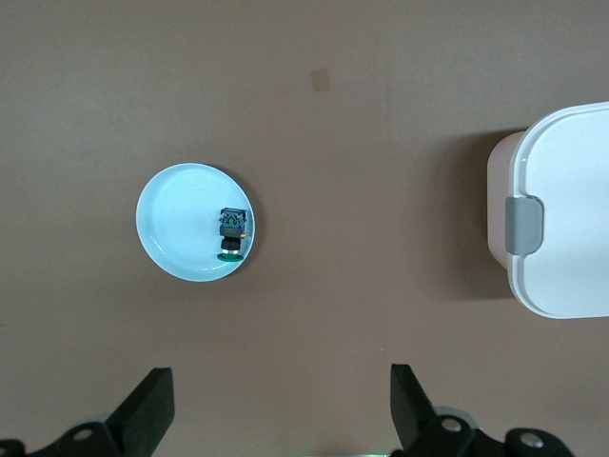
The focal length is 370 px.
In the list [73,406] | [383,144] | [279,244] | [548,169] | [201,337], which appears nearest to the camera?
[548,169]

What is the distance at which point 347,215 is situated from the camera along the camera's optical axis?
564mm

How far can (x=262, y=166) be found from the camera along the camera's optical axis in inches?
21.87

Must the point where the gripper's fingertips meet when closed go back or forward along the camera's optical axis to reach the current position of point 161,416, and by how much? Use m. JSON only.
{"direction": "back", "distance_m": 0.027}

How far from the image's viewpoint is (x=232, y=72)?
527 millimetres

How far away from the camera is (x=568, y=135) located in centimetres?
37.7

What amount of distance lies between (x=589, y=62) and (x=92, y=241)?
781 millimetres

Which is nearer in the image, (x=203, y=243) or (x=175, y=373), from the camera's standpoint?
(x=203, y=243)

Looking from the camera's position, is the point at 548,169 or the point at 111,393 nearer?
the point at 548,169

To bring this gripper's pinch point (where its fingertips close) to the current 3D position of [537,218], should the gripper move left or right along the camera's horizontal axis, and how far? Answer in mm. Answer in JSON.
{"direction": "right", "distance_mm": 258}

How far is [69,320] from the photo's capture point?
25.13 inches

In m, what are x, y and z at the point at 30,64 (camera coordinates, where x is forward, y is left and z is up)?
(0.544, 0.411, 0.250)

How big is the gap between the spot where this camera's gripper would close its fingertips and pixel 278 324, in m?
0.460

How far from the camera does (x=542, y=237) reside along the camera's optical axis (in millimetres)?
400

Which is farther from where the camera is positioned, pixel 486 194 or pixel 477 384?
pixel 477 384

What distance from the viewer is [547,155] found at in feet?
1.253

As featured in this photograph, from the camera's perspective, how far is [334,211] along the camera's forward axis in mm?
564

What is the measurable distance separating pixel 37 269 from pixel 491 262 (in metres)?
0.744

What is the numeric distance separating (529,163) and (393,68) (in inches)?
9.12

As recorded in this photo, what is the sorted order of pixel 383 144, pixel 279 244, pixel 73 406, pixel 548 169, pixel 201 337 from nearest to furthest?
pixel 548 169 < pixel 383 144 < pixel 279 244 < pixel 201 337 < pixel 73 406

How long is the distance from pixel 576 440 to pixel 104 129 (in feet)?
3.037

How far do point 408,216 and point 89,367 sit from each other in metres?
0.614

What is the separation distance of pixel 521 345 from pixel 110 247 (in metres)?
0.690

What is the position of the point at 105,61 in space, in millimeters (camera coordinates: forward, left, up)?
(536, 297, 251)

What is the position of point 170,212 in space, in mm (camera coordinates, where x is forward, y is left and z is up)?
(579, 215, 31)

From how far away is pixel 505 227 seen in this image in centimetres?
41.1

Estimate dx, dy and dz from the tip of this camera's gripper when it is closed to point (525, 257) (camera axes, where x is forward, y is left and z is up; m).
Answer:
(0.242, -0.252, 0.035)
